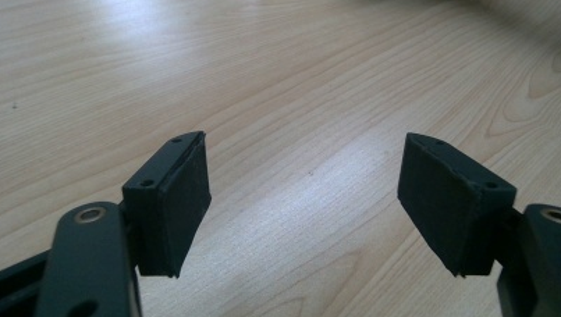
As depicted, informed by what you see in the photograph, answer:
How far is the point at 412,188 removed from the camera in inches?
3.90

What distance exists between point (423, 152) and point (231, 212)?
0.11 metres

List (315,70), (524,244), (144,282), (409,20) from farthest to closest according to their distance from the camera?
(409,20) → (315,70) → (144,282) → (524,244)

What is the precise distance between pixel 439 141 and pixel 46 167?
0.682 feet

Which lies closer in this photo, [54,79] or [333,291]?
[333,291]

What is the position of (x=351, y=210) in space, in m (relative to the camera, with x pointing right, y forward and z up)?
(0.042, 0.177, -0.031)

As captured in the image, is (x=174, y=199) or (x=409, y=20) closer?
(x=174, y=199)

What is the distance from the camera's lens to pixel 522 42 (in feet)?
0.96

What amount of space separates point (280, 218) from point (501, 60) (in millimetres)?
261

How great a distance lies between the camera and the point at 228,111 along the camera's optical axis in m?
0.21

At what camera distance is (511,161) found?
206mm

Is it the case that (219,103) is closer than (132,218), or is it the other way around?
(132,218)

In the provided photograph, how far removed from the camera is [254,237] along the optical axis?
0.540 ft

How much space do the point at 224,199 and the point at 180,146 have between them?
0.09 m

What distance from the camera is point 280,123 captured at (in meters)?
0.21

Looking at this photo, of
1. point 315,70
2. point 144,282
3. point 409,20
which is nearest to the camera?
point 144,282

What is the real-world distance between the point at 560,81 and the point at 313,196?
25.9cm

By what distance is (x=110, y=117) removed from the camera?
0.20 meters

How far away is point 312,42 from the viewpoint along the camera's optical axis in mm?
268

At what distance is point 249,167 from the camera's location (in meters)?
0.19

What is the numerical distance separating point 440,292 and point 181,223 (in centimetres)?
14.1

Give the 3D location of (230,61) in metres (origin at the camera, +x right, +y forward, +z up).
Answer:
(-0.041, 0.245, 0.078)

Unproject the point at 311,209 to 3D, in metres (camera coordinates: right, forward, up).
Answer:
(0.018, 0.176, -0.030)
